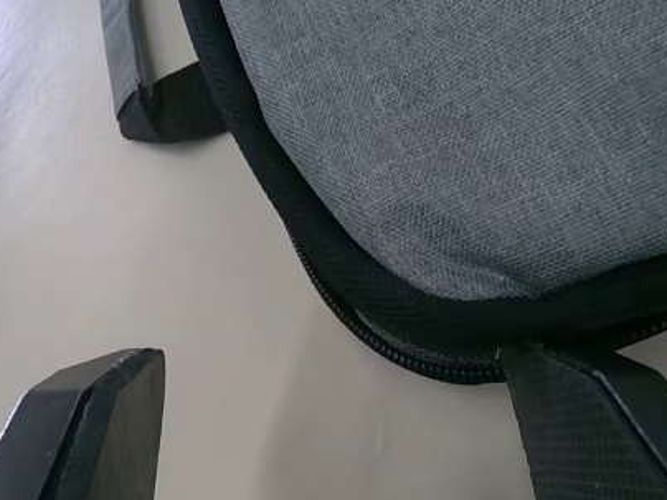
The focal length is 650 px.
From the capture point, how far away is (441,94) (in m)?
0.10

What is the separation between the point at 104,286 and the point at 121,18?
0.10 metres

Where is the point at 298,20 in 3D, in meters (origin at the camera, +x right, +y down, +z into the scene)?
(-0.006, -0.037, 0.108)

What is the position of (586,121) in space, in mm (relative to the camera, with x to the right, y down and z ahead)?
(33, -17, 89)

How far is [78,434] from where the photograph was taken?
6.4 centimetres

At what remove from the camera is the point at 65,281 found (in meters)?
0.20

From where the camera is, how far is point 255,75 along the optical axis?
4.35 inches

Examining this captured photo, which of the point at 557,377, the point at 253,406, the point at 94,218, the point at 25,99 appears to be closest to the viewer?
the point at 557,377

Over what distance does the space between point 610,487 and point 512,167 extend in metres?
0.04

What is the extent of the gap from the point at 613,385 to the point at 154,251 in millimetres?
138

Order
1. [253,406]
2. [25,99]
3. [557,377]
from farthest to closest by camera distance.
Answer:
1. [25,99]
2. [253,406]
3. [557,377]

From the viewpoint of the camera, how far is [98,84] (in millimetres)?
235

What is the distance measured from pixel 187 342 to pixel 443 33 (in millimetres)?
104

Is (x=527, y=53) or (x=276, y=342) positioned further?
(x=276, y=342)

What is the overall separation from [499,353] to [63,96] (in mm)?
203

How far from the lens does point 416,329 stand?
94mm

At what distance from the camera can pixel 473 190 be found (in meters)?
0.09

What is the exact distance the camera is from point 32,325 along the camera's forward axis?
203mm

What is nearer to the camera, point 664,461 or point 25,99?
point 664,461

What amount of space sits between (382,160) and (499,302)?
0.03 m

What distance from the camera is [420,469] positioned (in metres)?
0.13

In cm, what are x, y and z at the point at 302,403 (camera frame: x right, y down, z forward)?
(-0.7, 3.5, 14.5)

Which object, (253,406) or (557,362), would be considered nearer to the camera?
(557,362)
